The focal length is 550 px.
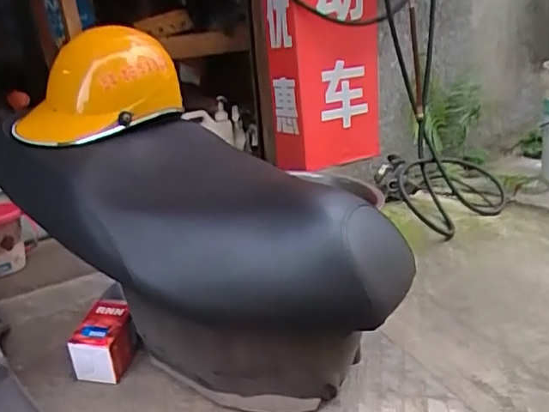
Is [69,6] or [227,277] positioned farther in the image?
[69,6]

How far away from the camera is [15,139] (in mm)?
830

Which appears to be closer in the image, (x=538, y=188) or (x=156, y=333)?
(x=156, y=333)

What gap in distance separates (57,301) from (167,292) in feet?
1.380

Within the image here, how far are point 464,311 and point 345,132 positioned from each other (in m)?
0.671

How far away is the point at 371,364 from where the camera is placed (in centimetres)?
92.7

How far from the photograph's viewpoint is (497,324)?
1038 millimetres

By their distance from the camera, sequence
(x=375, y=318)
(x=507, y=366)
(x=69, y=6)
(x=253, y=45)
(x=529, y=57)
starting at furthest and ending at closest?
(x=529, y=57) → (x=253, y=45) → (x=69, y=6) → (x=507, y=366) → (x=375, y=318)

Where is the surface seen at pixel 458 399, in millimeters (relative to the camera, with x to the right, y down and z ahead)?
(283, 298, 857)

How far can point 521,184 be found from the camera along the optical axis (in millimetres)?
1777

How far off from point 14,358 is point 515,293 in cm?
94.7

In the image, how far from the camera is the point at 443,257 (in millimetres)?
1229

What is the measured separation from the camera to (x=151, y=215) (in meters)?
0.744

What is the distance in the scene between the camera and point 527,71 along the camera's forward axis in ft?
7.353

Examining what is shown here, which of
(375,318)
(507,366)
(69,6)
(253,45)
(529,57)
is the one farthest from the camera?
(529,57)

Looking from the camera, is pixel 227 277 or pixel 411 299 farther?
pixel 411 299

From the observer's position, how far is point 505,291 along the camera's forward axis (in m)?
1.136

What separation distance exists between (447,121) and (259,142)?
611 millimetres

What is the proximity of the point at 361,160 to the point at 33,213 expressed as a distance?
0.997 meters

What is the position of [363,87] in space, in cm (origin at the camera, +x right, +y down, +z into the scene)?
(25.1, -33.4, 157.4)

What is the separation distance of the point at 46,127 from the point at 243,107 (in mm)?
870

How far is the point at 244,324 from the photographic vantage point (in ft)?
2.338

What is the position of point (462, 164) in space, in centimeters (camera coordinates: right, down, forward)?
(59.0, -13.1, 174.7)
